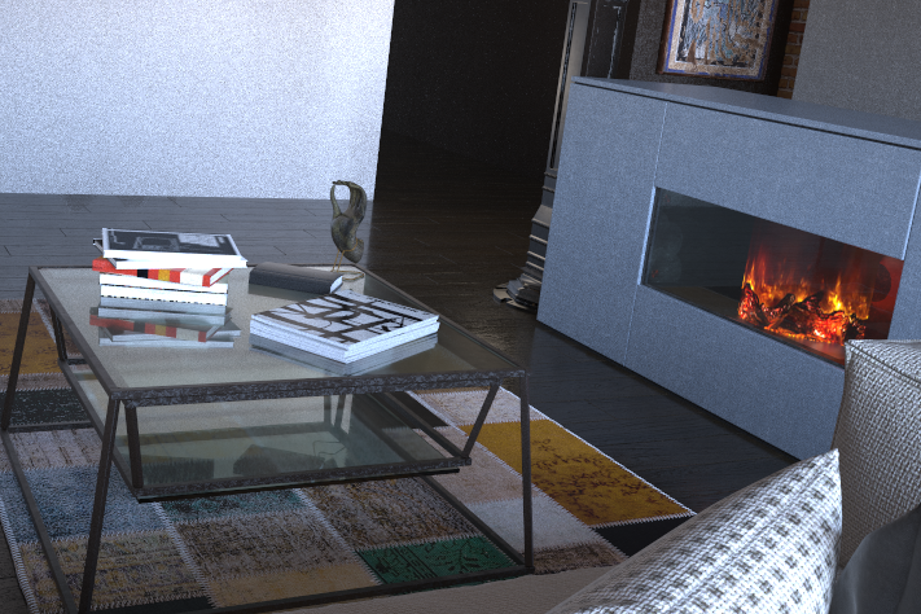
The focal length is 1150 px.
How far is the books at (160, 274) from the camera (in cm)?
231.7
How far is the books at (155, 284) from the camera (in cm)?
234.5
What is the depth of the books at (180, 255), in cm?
233.3
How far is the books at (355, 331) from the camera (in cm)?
216.8
